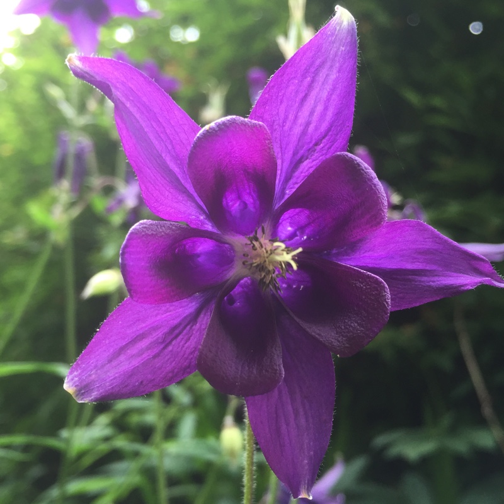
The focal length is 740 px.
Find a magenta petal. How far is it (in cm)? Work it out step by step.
Pixel: (310, 101)
Opposite edges: (276, 203), (344, 9)
Size in pixels = √((344 − 276)² + (203 − 9)²) = 206 px
True size ≈ 2.8 cm
Depth = focal length × true size / size in pixels = 740 × 2.8 / 206 = 10.1 cm
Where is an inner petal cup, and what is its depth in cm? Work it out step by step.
Pixel: (234, 173)
Opposite edges: (227, 118), (242, 234)
Size in pixels = √((242 − 227)² + (234 − 118)²) = 117 px
True size ≈ 1.6 cm
Depth = focal length × true size / size in pixels = 740 × 1.6 / 117 = 10.1 cm
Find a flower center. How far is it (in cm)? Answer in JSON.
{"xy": [268, 259], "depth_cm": 10.7}
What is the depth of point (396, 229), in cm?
9.9
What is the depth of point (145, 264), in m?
0.095
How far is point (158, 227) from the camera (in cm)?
9.6
